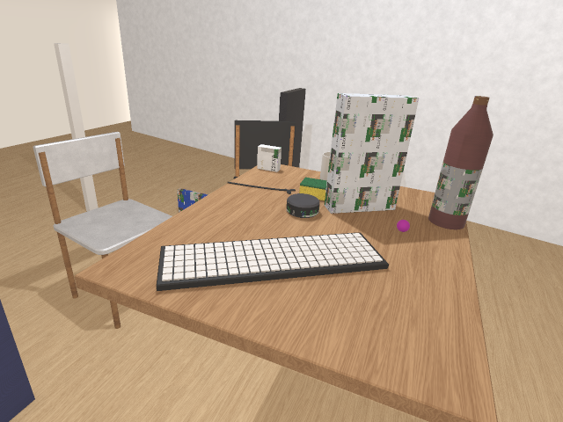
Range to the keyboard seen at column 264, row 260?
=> 67.2 centimeters
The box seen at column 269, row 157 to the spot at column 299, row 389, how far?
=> 100.1 centimeters
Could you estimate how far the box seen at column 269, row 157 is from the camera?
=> 118.3 centimeters
